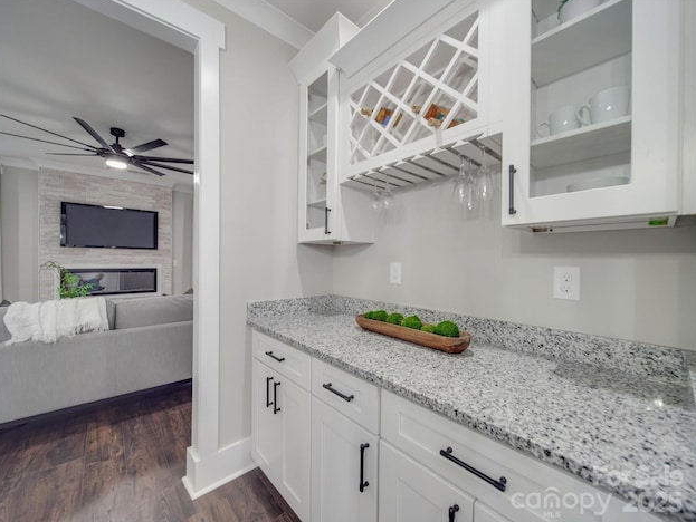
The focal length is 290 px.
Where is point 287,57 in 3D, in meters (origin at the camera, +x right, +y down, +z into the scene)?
(-0.37, -1.27, 1.82)

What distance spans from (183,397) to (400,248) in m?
2.30

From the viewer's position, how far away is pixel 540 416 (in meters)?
0.63

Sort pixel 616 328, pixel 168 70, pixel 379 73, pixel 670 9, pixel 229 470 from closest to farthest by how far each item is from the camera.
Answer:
pixel 670 9
pixel 616 328
pixel 379 73
pixel 229 470
pixel 168 70

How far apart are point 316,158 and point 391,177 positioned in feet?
1.91

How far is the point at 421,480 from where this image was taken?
2.51 ft

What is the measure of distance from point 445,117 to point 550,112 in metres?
0.34

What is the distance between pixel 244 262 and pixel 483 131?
4.32 ft

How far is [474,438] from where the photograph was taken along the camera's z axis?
0.66 metres

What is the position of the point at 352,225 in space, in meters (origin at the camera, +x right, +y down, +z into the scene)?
(0.03, -0.20, 1.65)

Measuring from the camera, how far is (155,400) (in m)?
2.45

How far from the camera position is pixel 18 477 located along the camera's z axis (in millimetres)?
1574

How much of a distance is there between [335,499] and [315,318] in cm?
84

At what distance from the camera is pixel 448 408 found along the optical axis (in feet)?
2.26

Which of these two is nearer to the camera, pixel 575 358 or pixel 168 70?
pixel 575 358

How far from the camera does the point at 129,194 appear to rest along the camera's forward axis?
4.97 meters

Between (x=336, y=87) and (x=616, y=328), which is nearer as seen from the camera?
(x=616, y=328)

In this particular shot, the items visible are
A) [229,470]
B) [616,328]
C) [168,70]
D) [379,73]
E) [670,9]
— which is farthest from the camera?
[168,70]

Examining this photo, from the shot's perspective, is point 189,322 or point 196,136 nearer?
point 196,136

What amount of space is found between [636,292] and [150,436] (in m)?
2.70

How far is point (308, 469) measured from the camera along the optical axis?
115 centimetres

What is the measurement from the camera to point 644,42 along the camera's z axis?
2.29 feet

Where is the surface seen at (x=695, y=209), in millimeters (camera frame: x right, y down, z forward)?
(781, -116, 642)
